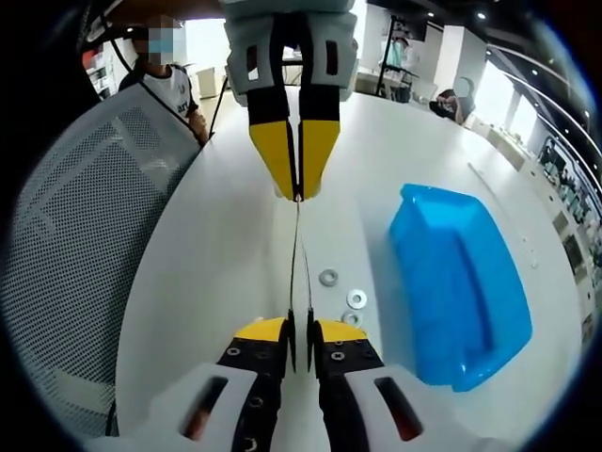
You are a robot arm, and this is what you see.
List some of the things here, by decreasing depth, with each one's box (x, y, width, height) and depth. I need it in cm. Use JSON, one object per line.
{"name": "metal washer", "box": [319, 268, 20, 19], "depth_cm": 15.4}
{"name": "metal washer", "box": [346, 289, 22, 21], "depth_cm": 14.4}
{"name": "metal washer", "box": [341, 311, 22, 16], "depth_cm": 13.4}

